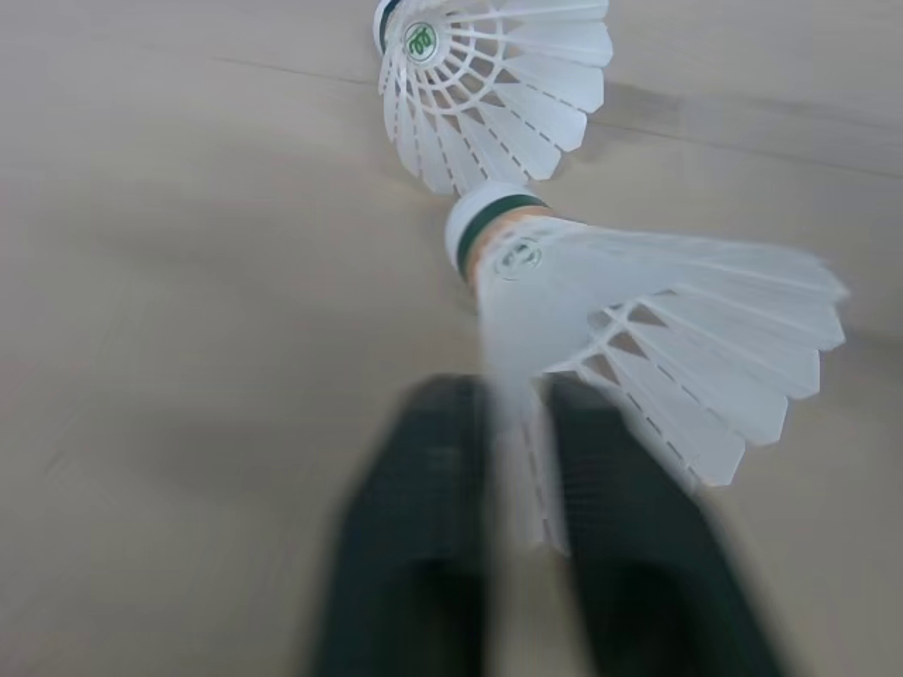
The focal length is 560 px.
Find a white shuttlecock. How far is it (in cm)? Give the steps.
Pixel: (490, 83)
Endpoints: (384, 97), (603, 97)
Size in the image = 603 - 384 = 219 px
Actual size ≈ 6.8 cm
Distance = focal length * actual size / size in the image = 560 * 6.8 / 219 = 17.4 cm
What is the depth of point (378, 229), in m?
0.164
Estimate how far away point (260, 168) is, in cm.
17.6
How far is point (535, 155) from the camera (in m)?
0.174
